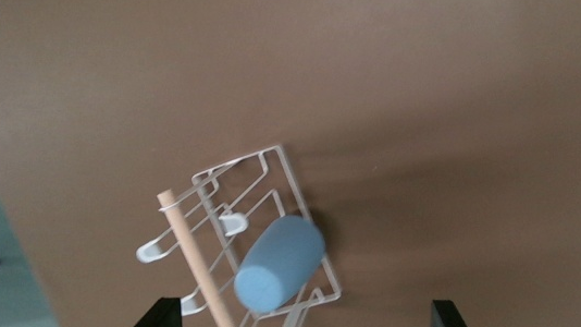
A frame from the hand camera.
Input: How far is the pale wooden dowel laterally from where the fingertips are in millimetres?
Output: It's 111 mm to the left.
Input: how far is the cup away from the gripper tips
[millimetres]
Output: About 274 mm from the cup.
